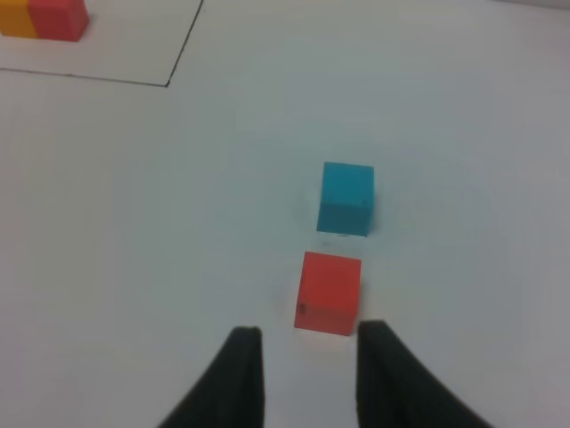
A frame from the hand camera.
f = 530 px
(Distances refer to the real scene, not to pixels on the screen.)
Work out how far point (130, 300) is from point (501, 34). Roughly 48.8 centimetres.
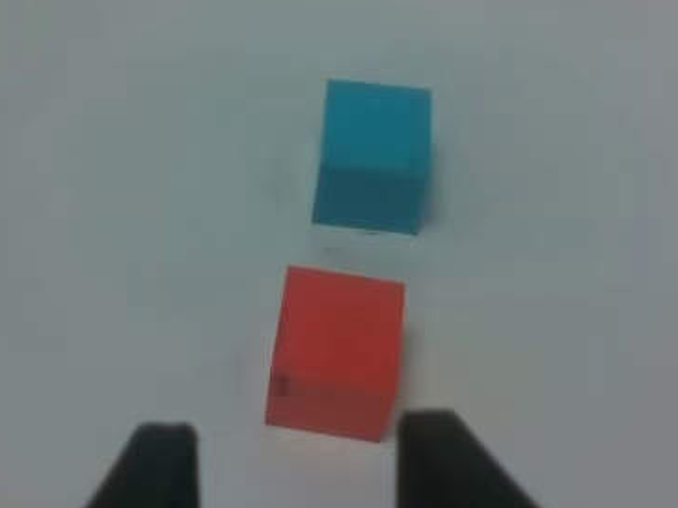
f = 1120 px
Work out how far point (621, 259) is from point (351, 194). Roughly 10.4 centimetres.
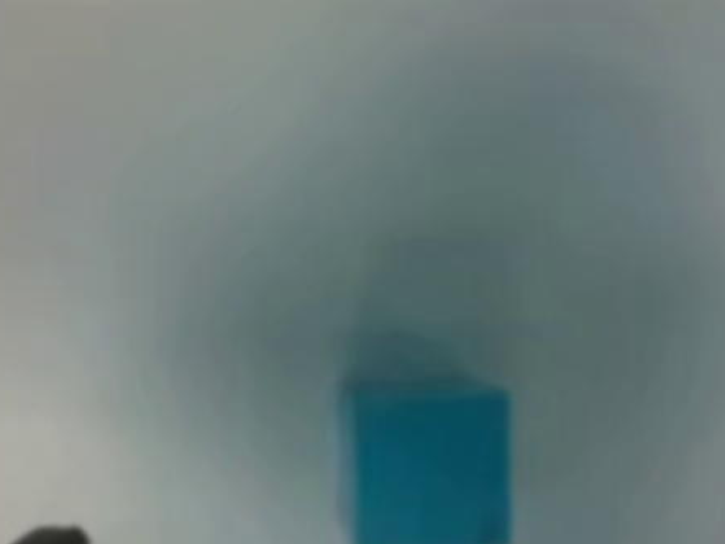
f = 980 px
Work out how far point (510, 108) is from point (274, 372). Roughly 9.9 centimetres.
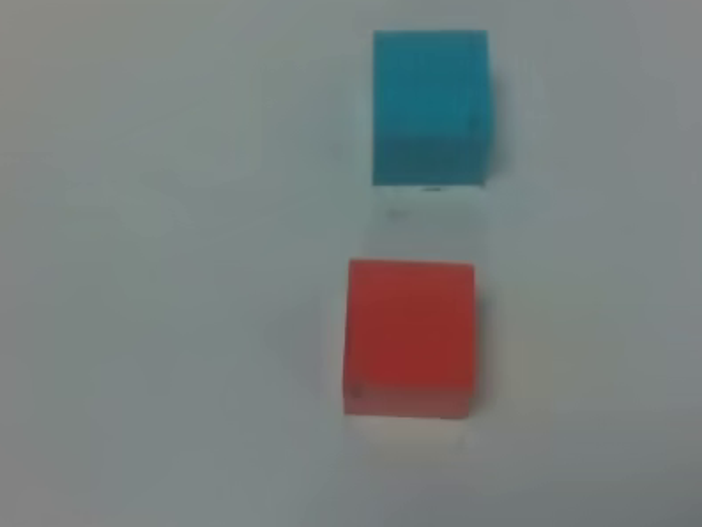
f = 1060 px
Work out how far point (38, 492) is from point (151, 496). Roughly 3.6 centimetres.
